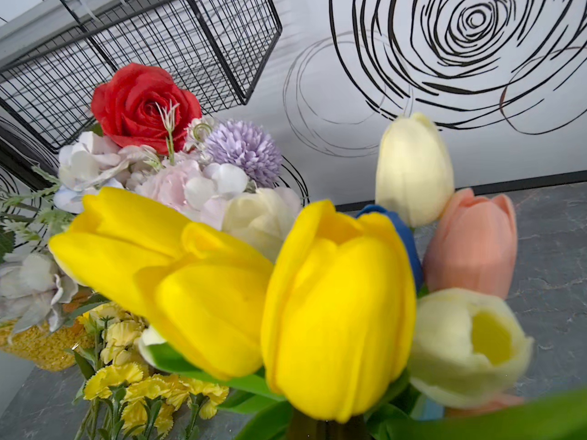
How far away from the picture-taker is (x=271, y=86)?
18.74 inches

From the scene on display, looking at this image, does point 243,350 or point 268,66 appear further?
point 268,66

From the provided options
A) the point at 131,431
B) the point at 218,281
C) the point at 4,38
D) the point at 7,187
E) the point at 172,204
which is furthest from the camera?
the point at 7,187

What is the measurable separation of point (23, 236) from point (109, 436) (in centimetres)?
28.1

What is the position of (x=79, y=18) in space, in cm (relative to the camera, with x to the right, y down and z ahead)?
(-27.2, -24.4, 41.7)

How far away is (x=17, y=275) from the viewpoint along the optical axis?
242 millimetres

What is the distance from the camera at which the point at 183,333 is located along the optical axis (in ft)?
0.264

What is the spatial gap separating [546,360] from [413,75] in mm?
362

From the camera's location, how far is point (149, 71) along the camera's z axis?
0.260 meters

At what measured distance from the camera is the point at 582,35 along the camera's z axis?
317 mm

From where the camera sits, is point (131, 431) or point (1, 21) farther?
point (1, 21)

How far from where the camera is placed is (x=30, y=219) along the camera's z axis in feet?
0.888

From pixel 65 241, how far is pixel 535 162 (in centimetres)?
57.2

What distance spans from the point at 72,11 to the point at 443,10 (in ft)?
1.517

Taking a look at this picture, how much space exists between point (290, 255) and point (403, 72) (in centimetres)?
42.0

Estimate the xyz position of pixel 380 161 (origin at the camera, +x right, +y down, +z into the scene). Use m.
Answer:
(0.037, -0.023, 0.123)

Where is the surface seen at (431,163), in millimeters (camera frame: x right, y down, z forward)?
(55, -21, 115)

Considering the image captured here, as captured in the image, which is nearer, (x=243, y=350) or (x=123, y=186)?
(x=243, y=350)

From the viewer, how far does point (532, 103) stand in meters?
0.384

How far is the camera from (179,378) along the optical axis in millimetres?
428

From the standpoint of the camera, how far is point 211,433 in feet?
1.398

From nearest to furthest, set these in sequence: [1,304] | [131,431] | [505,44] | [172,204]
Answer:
[172,204] < [1,304] < [505,44] < [131,431]

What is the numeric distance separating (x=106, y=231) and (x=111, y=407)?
444 millimetres
